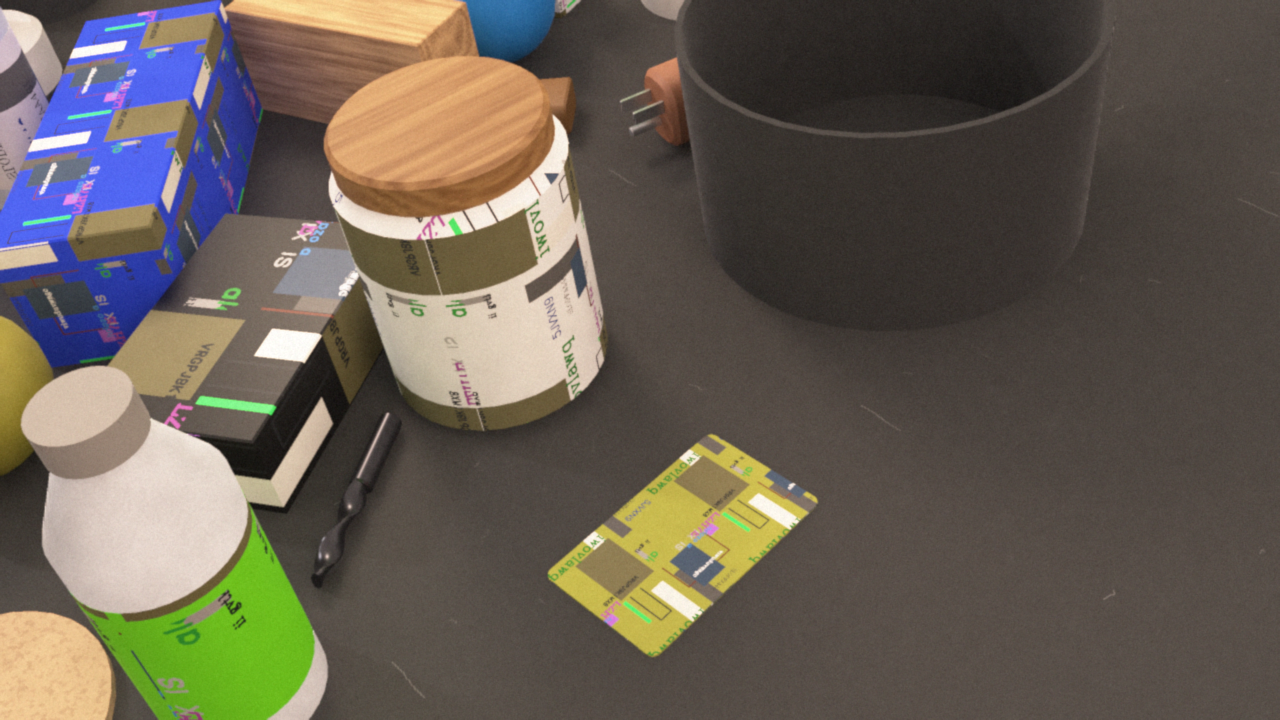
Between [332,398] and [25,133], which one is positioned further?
[25,133]

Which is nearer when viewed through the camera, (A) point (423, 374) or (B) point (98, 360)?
(A) point (423, 374)

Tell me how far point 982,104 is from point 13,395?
0.44m

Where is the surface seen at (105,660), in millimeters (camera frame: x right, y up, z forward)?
(-185, -104, 472)

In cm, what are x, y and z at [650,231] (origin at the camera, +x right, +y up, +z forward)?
(0.5, 5.7, 61.0)

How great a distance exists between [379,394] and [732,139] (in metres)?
0.18

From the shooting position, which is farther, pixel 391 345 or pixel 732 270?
pixel 732 270

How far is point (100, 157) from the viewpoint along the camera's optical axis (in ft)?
1.94

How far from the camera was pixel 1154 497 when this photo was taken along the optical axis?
46.8cm

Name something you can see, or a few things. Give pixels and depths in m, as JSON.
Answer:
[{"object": "box", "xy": [126, 176], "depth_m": 0.577}]

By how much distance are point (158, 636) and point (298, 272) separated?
19.9 centimetres

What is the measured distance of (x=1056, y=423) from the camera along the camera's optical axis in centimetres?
49.8

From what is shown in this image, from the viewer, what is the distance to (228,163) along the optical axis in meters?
0.66

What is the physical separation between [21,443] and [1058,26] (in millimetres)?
453

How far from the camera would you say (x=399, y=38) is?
64.3 centimetres

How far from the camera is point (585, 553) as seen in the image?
0.48 meters

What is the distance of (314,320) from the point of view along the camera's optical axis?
0.53 metres

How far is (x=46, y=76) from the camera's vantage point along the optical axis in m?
0.76
